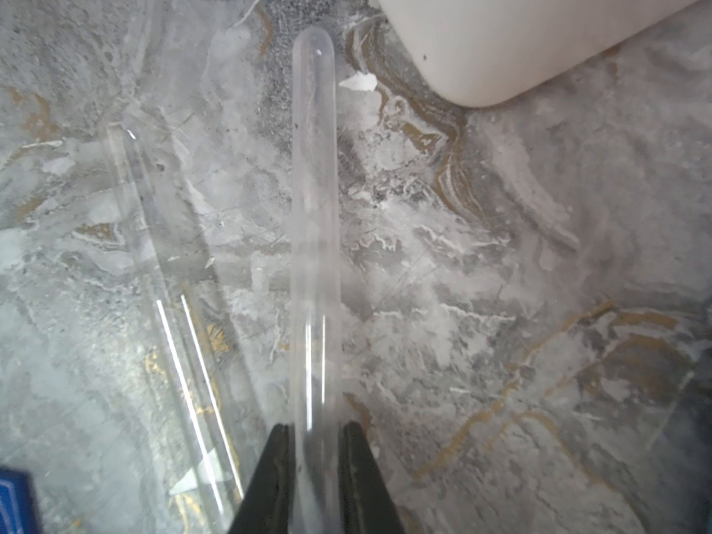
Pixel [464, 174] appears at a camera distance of 12 cm.
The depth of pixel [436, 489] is 11 cm.
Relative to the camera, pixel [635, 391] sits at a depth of 12 cm.
